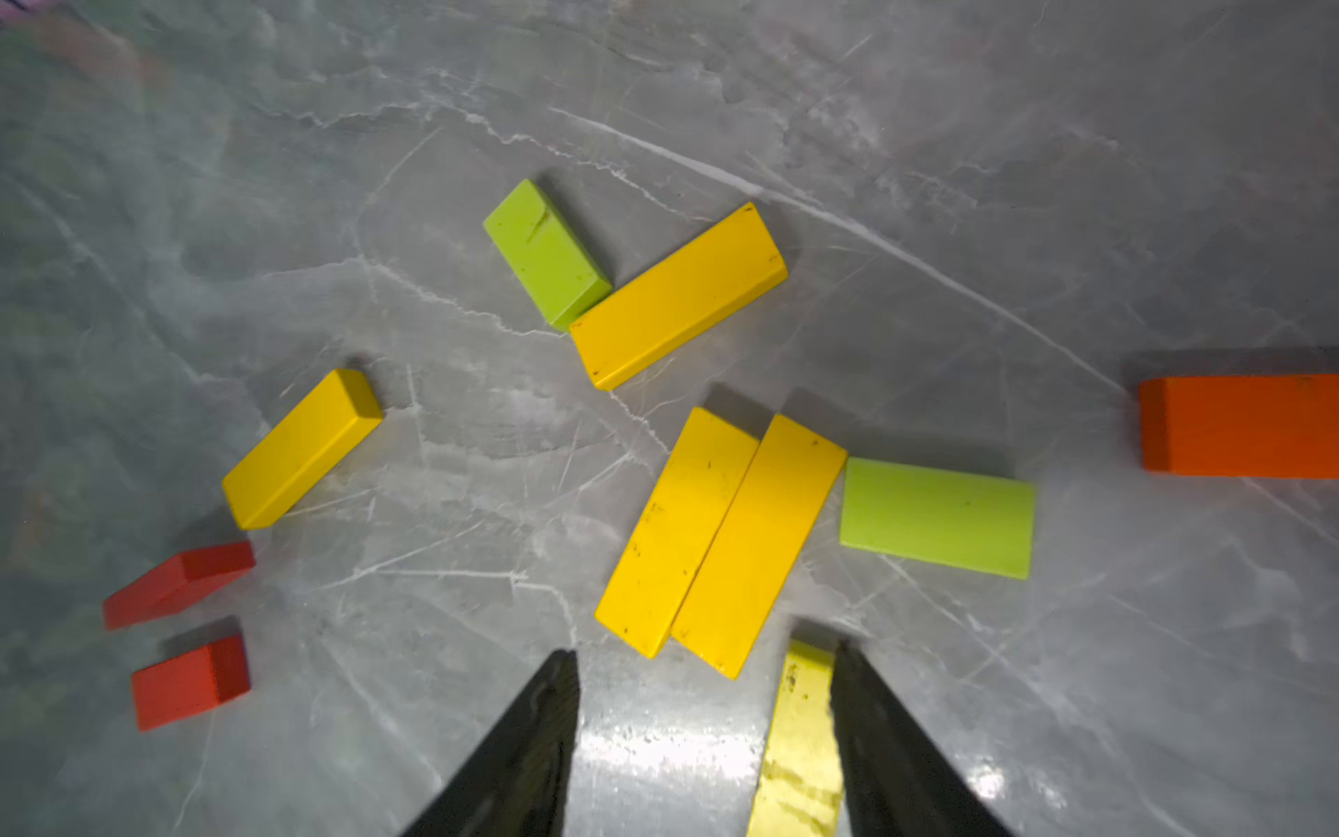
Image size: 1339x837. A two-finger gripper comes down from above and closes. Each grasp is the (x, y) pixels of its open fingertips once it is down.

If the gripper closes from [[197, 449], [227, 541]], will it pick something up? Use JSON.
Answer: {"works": false, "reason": "misses"}

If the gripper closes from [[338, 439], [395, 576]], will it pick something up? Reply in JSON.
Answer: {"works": false, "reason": "finger_hits_object"}

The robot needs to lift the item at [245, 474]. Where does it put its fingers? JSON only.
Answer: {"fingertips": [[304, 372], [363, 495]]}

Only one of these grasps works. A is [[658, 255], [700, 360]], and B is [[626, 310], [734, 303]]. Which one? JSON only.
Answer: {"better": "A", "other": "too_narrow"}

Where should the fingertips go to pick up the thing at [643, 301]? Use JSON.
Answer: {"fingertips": [[651, 253], [706, 363]]}

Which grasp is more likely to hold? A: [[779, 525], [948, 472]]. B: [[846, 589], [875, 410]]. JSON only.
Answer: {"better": "B", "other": "too_narrow"}

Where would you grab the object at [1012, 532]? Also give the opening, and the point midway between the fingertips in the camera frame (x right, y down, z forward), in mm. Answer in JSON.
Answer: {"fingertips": [[646, 454], [818, 587]], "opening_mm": 84, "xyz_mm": [17, 40, 190]}

